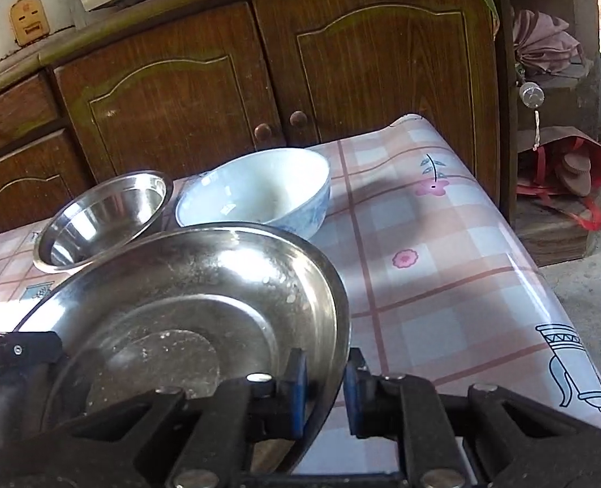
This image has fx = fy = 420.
- what depth is pixel (456, 383) at
Reply in plain English.
- The range from the camera to pixel (456, 383) is 21.3 cm.
- Give me the depth of pixel (595, 223). Reply in plain English.
- From the lens, pixel (595, 223) is about 79.0 cm away.
- Does pixel (599, 209) sit beyond the 38 cm mark from the camera?
- yes
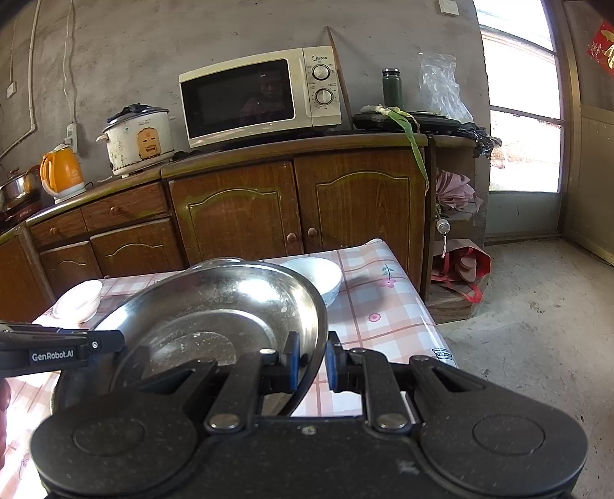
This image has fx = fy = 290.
- what depth is pixel (390, 288) at
Reply in plain English.
- The range from the camera to pixel (390, 288) is 49.8 cm.
- Give me the depth of pixel (474, 269). Reply in plain English.
- From the lens, pixel (474, 269) is about 103.8 cm away.
- Does pixel (545, 175) sit beyond the 83 cm mark from the camera?
- yes
